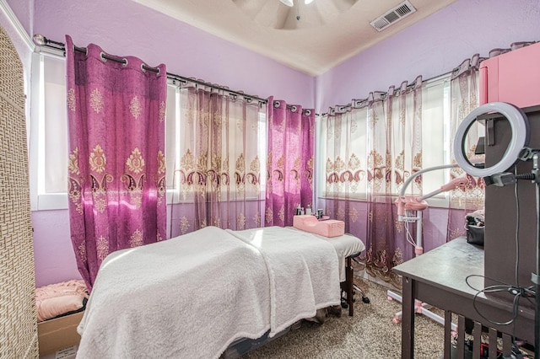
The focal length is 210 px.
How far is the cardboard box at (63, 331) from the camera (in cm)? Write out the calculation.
Opposite edges: (37, 326), (83, 314)
Physical size ≈ 28.5 cm
Size in the image = √((83 - 37)² + (326 - 314)²) = 48 px
Depth = focal length · physical size / size in the image = 210 · 28.5 / 48 = 124.7 cm
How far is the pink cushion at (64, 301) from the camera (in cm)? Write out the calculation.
Opposite edges: (35, 306), (87, 292)
Physical size ≈ 35.2 cm
Size in the image = √((87 - 35)² + (306 - 292)²) = 54 px
Depth = focal length · physical size / size in the image = 210 · 35.2 / 54 = 136.9 cm
